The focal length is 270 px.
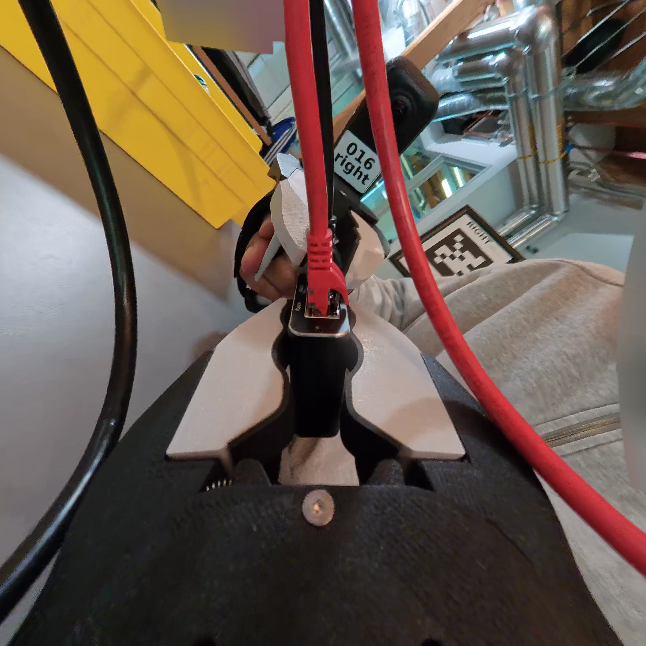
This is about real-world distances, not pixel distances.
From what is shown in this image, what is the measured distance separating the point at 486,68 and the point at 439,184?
2024 millimetres

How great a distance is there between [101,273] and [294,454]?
0.198 metres

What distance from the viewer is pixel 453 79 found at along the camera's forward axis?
2.572 metres

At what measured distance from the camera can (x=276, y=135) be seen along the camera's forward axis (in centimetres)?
177.1

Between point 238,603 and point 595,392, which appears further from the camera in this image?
point 595,392

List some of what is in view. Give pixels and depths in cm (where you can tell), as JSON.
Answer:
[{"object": "small black switch", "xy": [314, 377], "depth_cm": 10.3}, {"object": "black cord", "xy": [323, 105]}, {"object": "red ethernet plug", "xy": [320, 265], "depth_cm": 9.4}]

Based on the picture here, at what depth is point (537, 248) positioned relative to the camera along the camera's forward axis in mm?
2713

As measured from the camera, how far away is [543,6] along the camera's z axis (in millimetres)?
1664

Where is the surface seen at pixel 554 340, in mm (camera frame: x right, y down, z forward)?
(230, 18, 269)

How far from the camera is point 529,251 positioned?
2.769 metres

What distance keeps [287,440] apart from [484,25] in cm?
324.4

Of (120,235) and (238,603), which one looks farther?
(120,235)

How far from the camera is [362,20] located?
0.220 feet

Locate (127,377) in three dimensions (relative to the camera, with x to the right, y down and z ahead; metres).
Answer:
(-0.059, 0.016, 0.083)

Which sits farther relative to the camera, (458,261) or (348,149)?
(458,261)

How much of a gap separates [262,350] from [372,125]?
7.6 centimetres

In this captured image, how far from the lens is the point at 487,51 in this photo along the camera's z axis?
6.854 ft

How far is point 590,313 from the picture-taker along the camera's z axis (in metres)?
0.270
